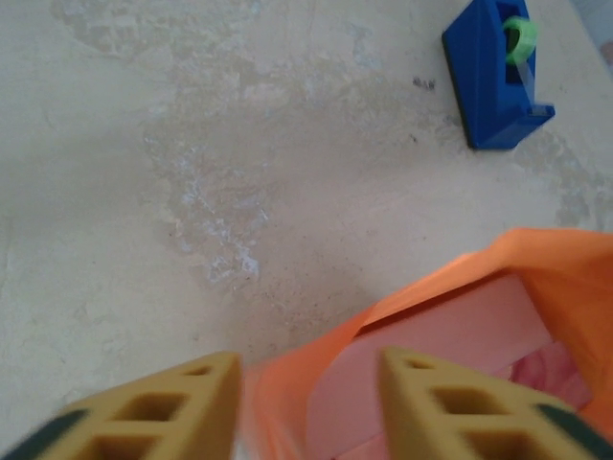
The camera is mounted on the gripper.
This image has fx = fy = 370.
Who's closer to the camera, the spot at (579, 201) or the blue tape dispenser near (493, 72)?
the blue tape dispenser near (493, 72)
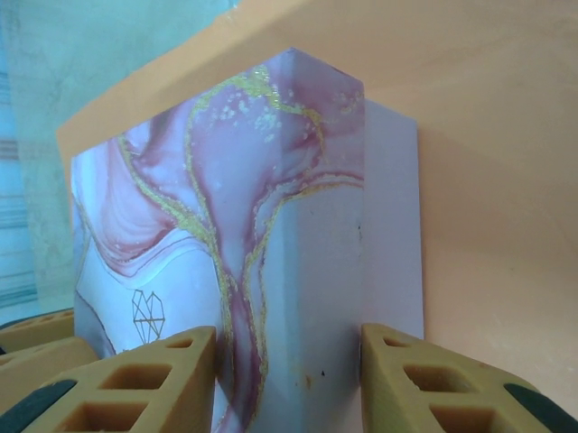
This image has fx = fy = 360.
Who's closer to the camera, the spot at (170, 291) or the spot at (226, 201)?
the spot at (226, 201)
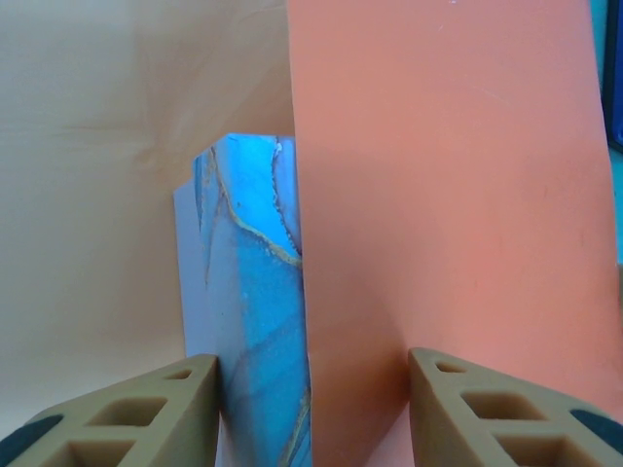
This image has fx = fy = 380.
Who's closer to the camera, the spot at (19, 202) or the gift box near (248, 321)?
the gift box near (248, 321)
